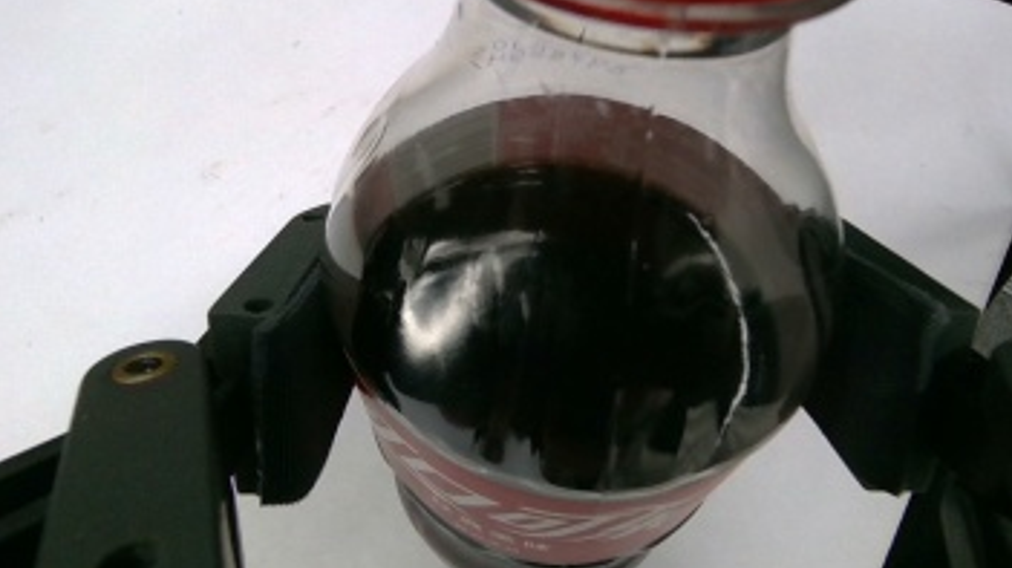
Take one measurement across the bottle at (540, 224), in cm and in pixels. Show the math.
Real size: about 6.9 cm
Edges: (335, 203), (836, 256)
Size in the image = sqrt((836 - 335)^2 + (256 - 203)^2) = 504 px
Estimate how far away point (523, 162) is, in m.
0.07
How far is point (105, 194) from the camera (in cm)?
24.8
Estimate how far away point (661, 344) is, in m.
0.07
